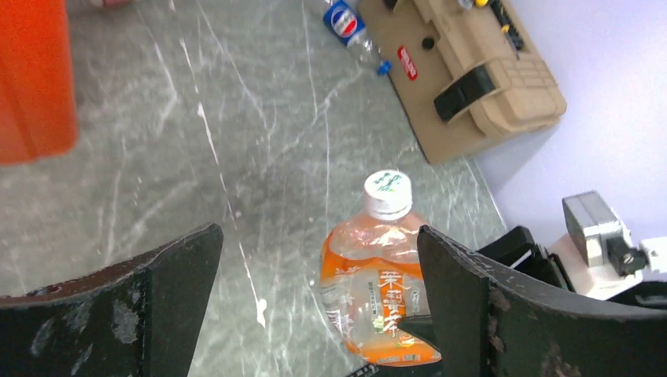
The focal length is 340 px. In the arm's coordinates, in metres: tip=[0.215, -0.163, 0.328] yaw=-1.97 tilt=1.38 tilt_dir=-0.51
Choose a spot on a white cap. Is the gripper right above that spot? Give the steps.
White cap: pixel (388, 188)
Going straight down, the gripper lands at: (188, 309)
Error right in the picture ~ 0.064 m
Error up in the picture ~ 0.050 m
Picture right, in the arm's axes = (cos(yaw), sin(yaw)) = (cos(-1.97), sin(-1.97)) = (-0.389, -0.921)
Picture up, in the arm's axes = (-sin(yaw), cos(yaw)) = (0.921, -0.389)
Move = error right * picture right + error up * picture up = 0.064 * (-0.389, -0.921) + 0.050 * (0.921, -0.389) = (0.021, -0.078) m
New position = tip + move = (0.215, -0.163) + (0.021, -0.078) = (0.236, -0.241) m
Distance to move = sqrt(0.021**2 + (-0.078)**2) = 0.081 m
Lined up (within 0.02 m)? 0.081 >= 0.02, so no
